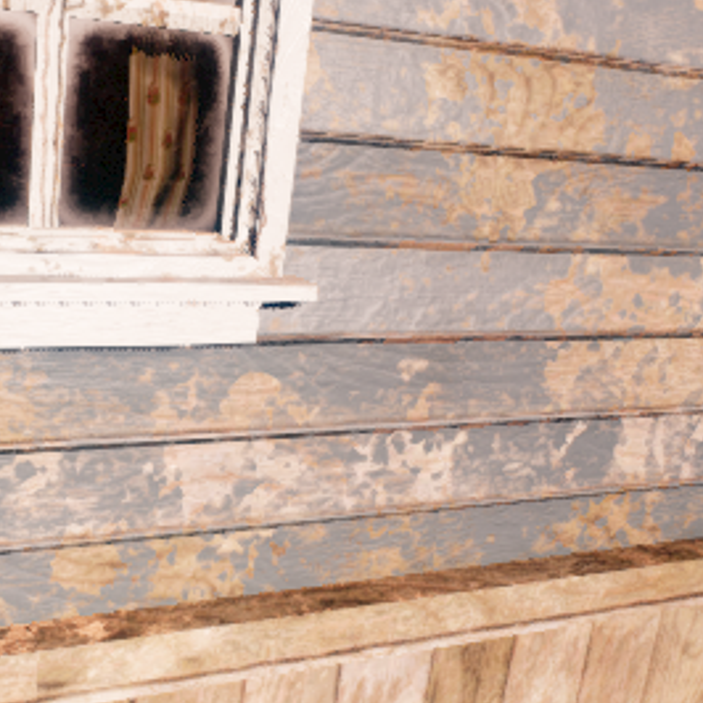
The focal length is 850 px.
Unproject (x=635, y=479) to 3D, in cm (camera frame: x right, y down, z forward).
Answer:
(71, 33, 250)

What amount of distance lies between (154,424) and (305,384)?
1.15 feet

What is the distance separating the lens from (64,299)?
1.43m

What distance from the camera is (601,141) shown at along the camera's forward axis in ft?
6.90

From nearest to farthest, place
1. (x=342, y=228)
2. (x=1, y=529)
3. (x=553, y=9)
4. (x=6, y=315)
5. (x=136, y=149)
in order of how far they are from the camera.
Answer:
1. (x=6, y=315)
2. (x=1, y=529)
3. (x=136, y=149)
4. (x=342, y=228)
5. (x=553, y=9)

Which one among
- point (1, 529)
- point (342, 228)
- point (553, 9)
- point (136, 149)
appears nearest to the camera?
point (1, 529)

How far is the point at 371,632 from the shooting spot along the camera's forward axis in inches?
80.1

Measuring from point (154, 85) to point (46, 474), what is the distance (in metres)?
0.82

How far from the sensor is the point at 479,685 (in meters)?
2.61

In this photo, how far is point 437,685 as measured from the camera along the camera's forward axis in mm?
2523

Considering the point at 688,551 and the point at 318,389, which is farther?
the point at 688,551

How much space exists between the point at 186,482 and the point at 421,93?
955mm

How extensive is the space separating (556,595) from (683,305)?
806mm

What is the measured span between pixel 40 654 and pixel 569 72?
1.68 meters

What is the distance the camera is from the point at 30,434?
61.3 inches

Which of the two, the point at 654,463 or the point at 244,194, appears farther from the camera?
the point at 654,463

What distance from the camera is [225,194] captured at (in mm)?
1684

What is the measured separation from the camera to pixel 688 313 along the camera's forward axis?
243cm

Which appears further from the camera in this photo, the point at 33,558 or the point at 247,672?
the point at 247,672

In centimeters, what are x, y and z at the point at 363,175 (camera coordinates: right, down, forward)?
(1, -37, 180)

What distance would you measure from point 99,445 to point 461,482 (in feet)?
3.06

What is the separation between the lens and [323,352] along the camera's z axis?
6.18ft

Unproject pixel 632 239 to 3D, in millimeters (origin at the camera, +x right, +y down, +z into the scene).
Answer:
(646, -281, 2244)
